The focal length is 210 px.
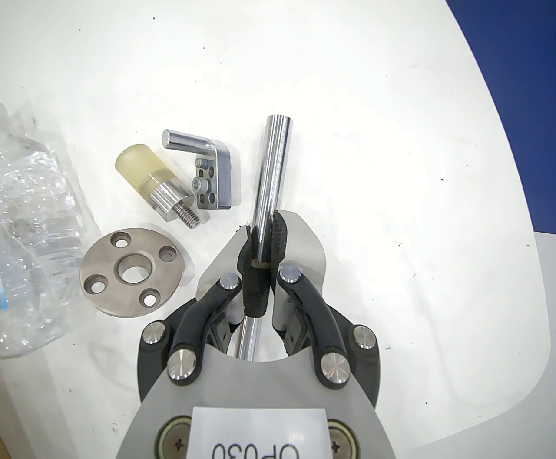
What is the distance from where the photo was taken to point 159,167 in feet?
0.422

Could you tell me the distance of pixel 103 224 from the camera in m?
0.155

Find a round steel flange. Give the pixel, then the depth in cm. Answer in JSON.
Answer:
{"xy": [130, 271], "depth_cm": 15.5}

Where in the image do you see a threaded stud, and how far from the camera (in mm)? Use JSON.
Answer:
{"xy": [152, 183], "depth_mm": 127}

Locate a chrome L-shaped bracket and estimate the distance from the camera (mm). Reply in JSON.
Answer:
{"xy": [208, 167], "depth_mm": 125}

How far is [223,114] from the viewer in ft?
0.449

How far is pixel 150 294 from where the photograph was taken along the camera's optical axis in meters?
0.132

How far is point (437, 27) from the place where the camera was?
117 mm

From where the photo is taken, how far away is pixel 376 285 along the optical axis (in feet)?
0.451

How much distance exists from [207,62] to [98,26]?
3.64 inches

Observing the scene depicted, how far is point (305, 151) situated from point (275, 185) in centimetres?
4.0

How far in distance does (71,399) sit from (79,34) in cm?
31.2

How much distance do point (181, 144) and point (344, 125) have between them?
9.9 cm

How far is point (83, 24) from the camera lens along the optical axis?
0.141 meters

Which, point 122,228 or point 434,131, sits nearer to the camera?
point 434,131

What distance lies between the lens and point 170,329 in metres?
0.070

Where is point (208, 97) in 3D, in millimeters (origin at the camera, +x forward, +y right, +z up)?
(137, -37, 86)

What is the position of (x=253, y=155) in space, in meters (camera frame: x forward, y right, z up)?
(0.138, -0.007, 0.047)

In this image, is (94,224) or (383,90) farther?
(94,224)

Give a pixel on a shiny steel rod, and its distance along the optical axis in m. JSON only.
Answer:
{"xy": [271, 165], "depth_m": 0.111}
